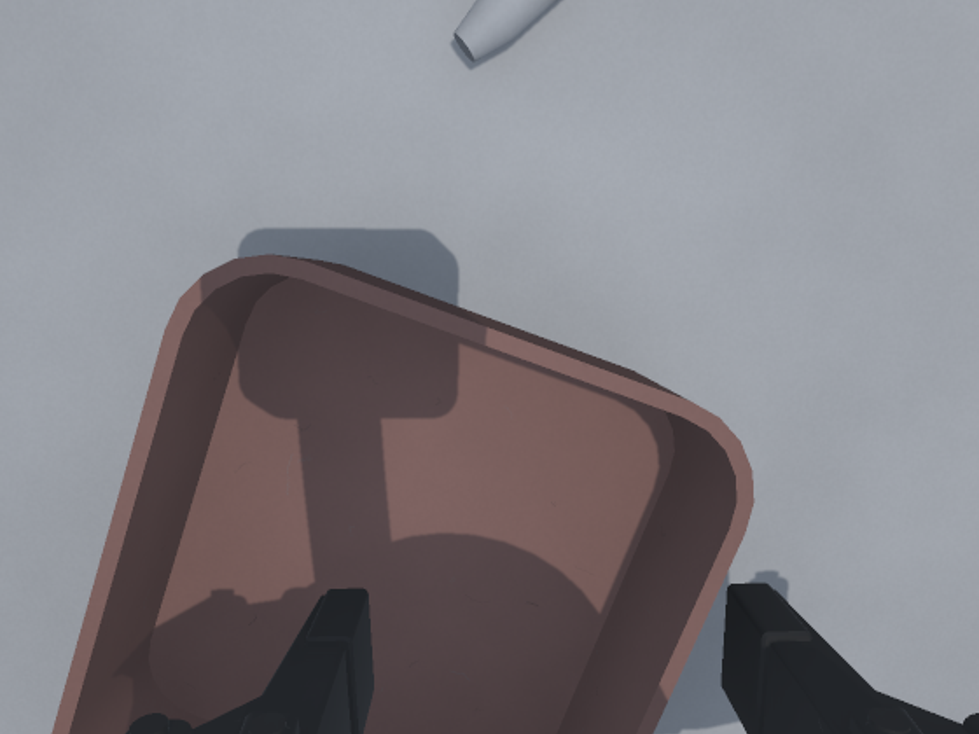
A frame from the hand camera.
Give me the fingertip distance to the tray at (423, 500). Measure in meters. 0.034 metres
Is the surface at (670, 25) at a distance of less than 0.04 metres from the tips of the gripper fingers? no
What does the arm have to do, in the gripper's frame, to bring its fingertips to the surface at (815, 360) (meters)? 0.052 metres to the right / 0.048 metres up / 0.020 metres forward
